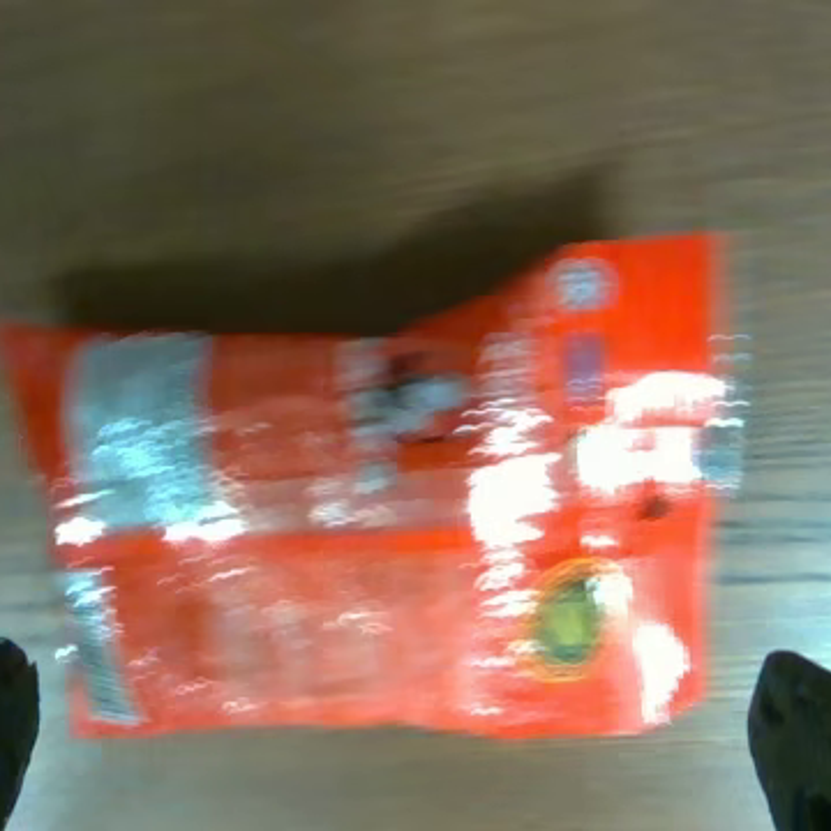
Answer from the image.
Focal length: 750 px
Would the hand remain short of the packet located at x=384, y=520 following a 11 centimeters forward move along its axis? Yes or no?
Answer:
no
